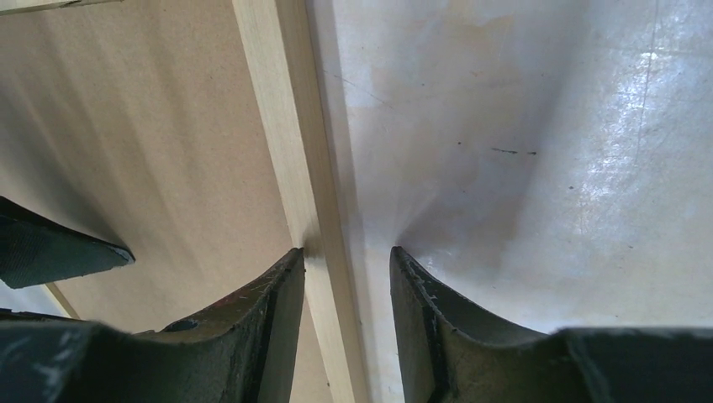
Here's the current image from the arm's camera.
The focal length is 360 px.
1. How far is pixel (236, 197) from where the picture was taken? In meters, please. Format: JSON
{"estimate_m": 0.168}
2. Is pixel (282, 61) nearer to the camera than pixel (111, 101), or the other way round? Format: JSON
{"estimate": "pixel (282, 61)"}
3. Give an estimate of the distance between pixel (236, 197) and pixel (150, 228). In meters, please. Format: JSON
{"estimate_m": 0.084}
